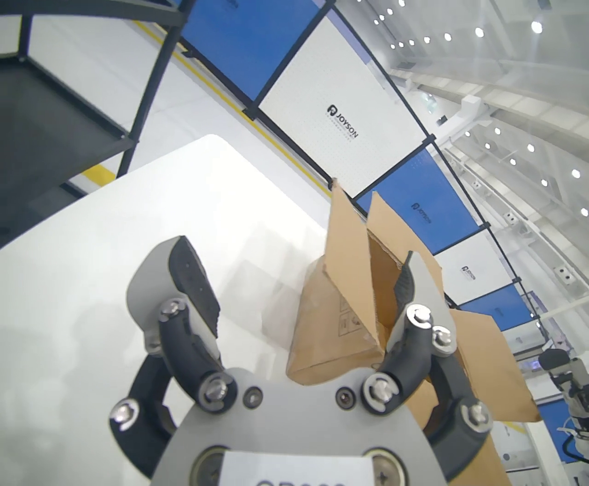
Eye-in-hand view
Input: depth of the surface at (80, 197)
Output: About 0.73 meters
Input: Compared with the surface at (499, 259), is the surface at (199, 149) farther from the camera? Return a boolean.
Output: False
Input: distance from camera to the surface at (342, 155)?
Output: About 2.36 meters
Input: What's the range from the camera to the surface at (211, 167)?
Output: About 0.45 meters
